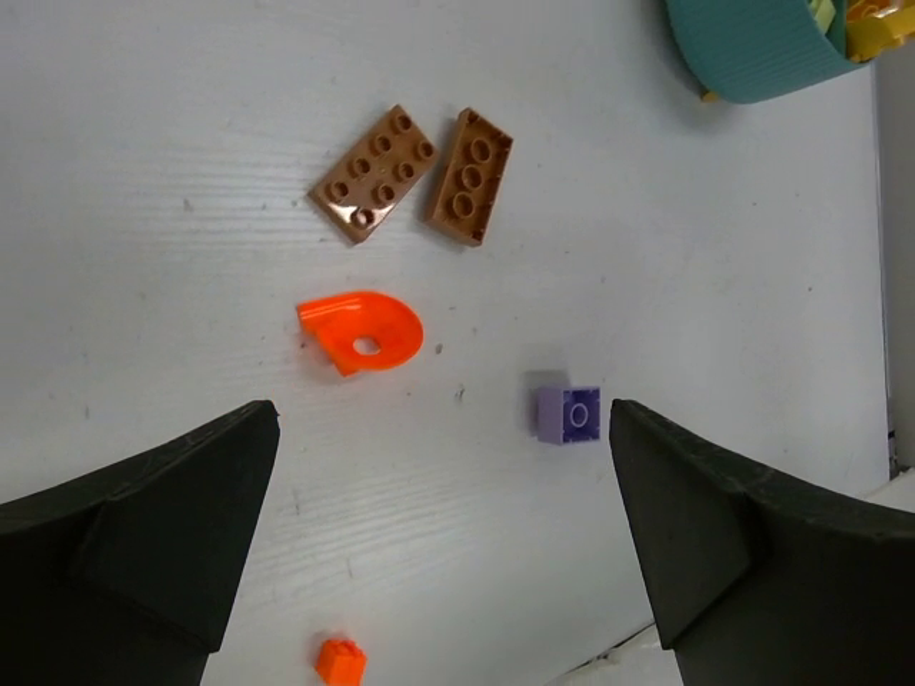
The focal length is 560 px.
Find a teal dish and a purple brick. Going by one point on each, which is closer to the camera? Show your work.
Teal dish: at (754, 50), depth ≈ 35.0 cm
Purple brick: at (566, 410), depth ≈ 31.2 cm
Comparison: 31.2 < 35.0
Closer: purple brick
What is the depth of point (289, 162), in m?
0.245
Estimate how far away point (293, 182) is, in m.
0.246
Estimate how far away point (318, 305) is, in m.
0.249
